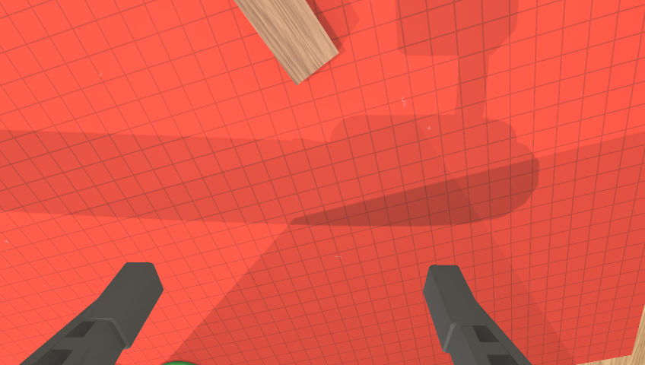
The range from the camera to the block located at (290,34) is 15 cm.
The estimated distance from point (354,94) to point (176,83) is 11 cm.
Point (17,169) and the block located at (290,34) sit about 20 cm from each other.
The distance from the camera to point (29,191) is 20 cm.
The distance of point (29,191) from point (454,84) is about 29 cm.
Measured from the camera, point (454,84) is 18 cm away.
